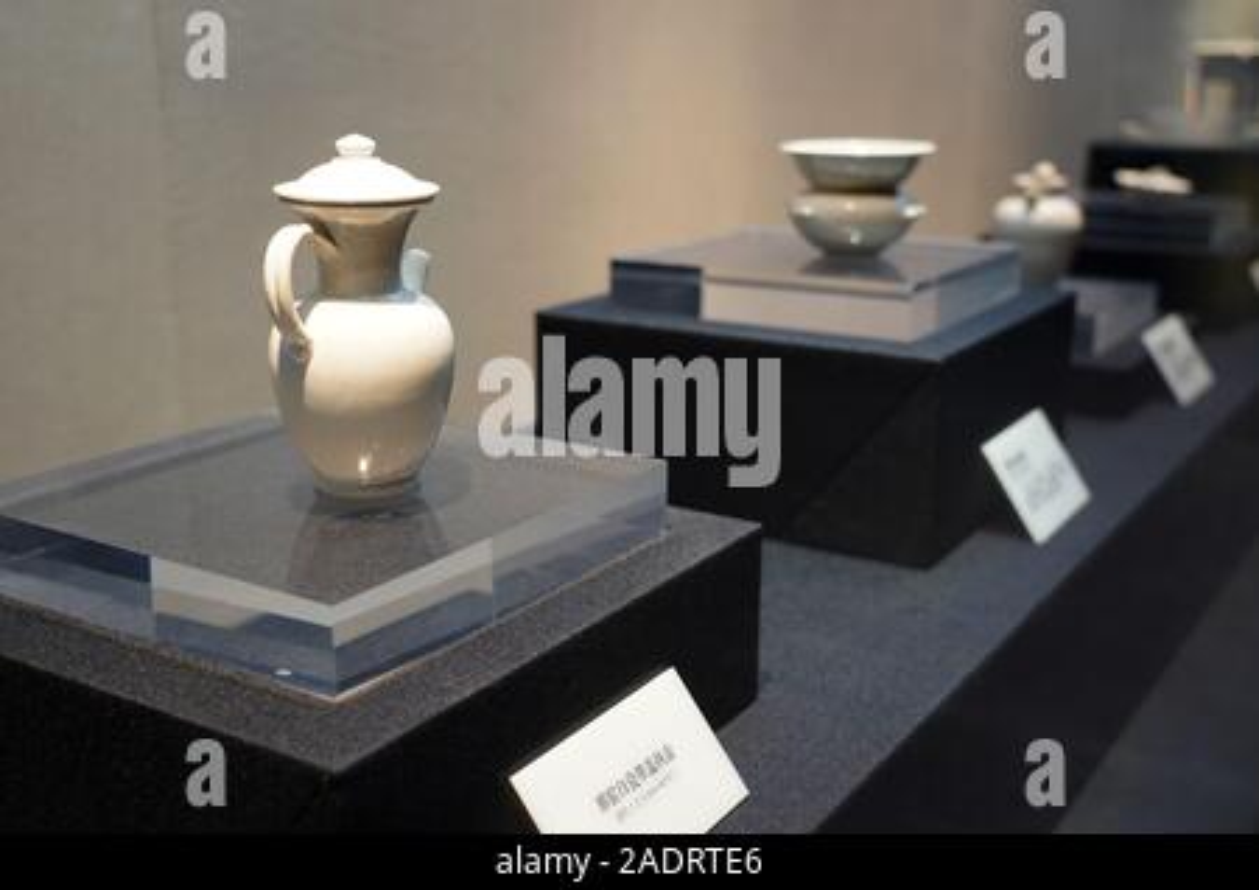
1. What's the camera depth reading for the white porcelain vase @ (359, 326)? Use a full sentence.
From the lens, the white porcelain vase @ (359, 326) is about 1.39 metres away.
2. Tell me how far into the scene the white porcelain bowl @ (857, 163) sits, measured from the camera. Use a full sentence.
The camera sees the white porcelain bowl @ (857, 163) at a depth of 1.91 metres.
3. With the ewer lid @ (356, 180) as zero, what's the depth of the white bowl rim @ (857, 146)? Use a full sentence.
From the viewpoint, the white bowl rim @ (857, 146) is farther than the ewer lid @ (356, 180) by approximately 0.57 metres.
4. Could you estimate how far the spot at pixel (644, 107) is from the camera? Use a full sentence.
From the viewpoint of this photo, the spot at pixel (644, 107) is 2.14 metres away.
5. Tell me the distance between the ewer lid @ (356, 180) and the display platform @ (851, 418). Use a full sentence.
Between the ewer lid @ (356, 180) and the display platform @ (851, 418), the distance is 0.59 metres.
